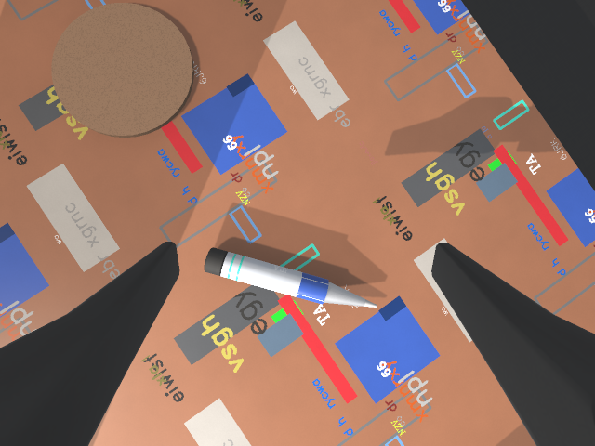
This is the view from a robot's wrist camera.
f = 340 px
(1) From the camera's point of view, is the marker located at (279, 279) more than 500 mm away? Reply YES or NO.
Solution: NO.
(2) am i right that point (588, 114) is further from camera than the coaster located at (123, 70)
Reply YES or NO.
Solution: YES.
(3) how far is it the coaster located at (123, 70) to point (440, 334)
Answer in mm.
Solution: 274
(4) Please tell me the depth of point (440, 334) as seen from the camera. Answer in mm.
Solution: 232
